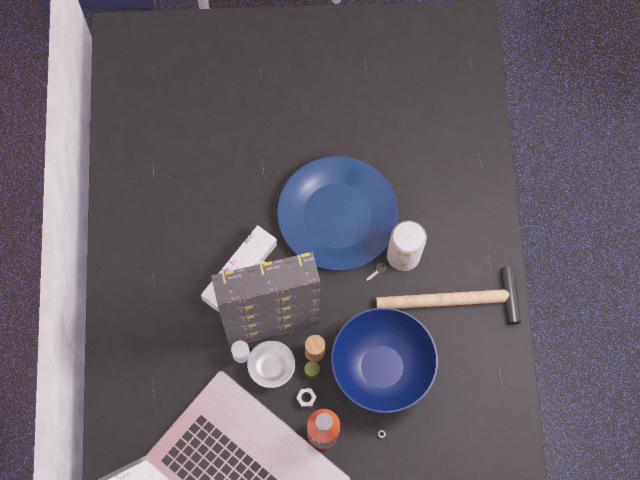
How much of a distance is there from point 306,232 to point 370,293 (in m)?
0.176

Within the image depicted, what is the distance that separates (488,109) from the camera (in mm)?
2266

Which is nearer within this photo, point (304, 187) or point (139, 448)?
point (139, 448)

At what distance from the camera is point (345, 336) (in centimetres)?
206.6

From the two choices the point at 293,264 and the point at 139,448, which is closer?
the point at 293,264

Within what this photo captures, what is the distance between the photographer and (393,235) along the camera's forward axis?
2.049 m

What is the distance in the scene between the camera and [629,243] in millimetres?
2963

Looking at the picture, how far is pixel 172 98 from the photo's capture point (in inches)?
89.13

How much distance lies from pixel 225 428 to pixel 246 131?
0.607 m

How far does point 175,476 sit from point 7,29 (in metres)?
1.652

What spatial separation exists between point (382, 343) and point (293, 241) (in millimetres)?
264

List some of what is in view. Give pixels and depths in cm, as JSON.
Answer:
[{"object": "cylinder", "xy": [240, 351], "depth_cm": 205.1}, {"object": "bottle", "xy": [323, 428], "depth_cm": 191.8}]

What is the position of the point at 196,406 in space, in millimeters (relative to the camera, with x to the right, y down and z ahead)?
(-231, 312, 2055)

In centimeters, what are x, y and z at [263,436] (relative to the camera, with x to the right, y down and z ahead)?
(-10.5, 36.5, 203.9)

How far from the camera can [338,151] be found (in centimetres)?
223.2

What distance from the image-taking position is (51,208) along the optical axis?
1.988 meters

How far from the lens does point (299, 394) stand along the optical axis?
6.757 ft
